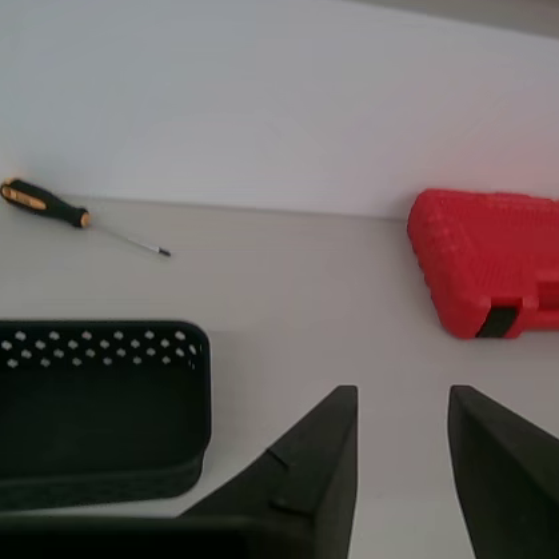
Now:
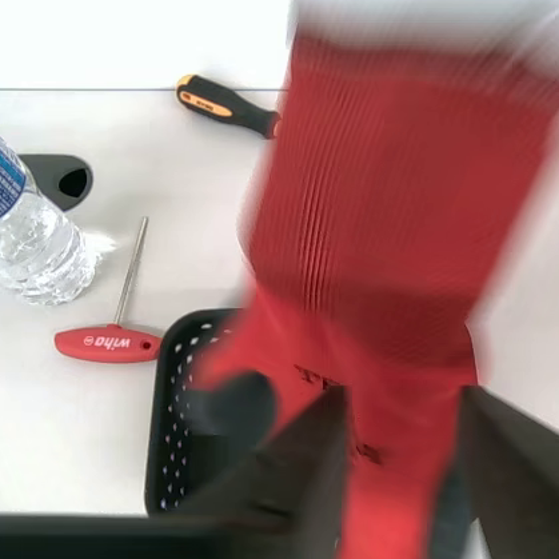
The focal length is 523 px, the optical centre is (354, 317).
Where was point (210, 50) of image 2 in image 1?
[33, 162]
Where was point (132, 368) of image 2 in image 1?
out of view
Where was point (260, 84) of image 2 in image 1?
[76, 193]
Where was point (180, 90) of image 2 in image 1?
[3, 187]
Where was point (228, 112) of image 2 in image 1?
[43, 205]
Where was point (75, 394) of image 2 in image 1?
out of view
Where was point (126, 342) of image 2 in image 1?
out of view
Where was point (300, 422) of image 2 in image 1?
on the gripper
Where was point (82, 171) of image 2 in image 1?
out of view
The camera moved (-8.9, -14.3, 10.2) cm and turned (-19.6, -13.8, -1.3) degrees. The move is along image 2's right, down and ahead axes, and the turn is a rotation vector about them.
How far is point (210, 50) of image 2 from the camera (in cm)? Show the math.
Same point in image 1: (33, 162)
Lens distortion: small
With the camera's turn undone = (33, 162) rotated by (19.6, 13.8, 1.3) degrees = (155, -37)
Shift in y = -37 − 50 = -87 px
Pixels from centre = -37 − 317 = -354 px
Depth = (focal length × move down − pixels from centre × move ahead) ÷ shift = (523 × (-14.3) − (-354) × 10.2) ÷ (-87) = (-7478.9 − (-3610.8)) ÷ (-87) = -3868.1 ÷ (-87) = 44.5 cm
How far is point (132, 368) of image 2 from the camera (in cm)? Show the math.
Same point in image 1: out of view, so can't triangulate
Estimated depth ≈ 38.1 cm
